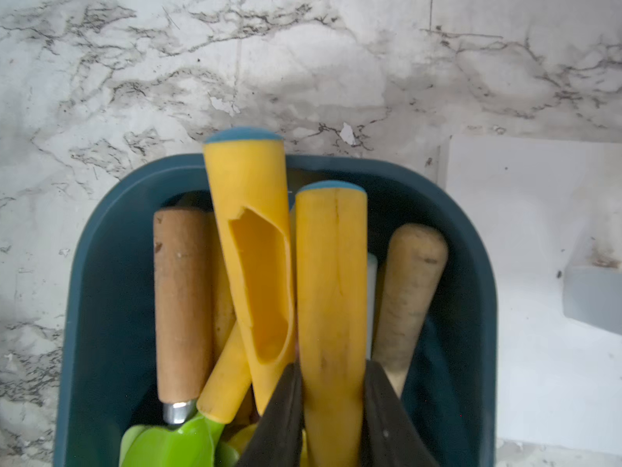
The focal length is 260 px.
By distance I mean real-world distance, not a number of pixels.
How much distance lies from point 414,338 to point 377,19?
0.17 meters

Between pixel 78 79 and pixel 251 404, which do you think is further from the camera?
pixel 78 79

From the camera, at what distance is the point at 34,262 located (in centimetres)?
19.1

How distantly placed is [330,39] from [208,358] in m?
0.18

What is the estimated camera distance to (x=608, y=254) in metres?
0.13

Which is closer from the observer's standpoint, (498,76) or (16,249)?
(498,76)

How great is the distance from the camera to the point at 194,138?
17.6cm

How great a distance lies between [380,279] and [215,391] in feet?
0.28

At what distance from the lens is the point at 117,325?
12.4cm

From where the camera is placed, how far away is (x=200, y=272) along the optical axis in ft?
0.39

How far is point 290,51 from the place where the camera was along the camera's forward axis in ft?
0.56

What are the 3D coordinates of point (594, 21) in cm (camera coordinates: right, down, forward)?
(16.8, -11.7, 14.4)

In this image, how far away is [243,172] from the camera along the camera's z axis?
7.8 cm

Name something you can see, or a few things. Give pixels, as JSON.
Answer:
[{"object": "yellow-handled green plastic shovel", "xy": [330, 262]}]

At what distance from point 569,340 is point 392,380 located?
0.337 ft

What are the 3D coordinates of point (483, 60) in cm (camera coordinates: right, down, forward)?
(10.5, -9.7, 15.2)

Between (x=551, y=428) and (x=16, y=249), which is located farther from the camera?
(x=16, y=249)

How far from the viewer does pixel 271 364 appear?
0.282ft
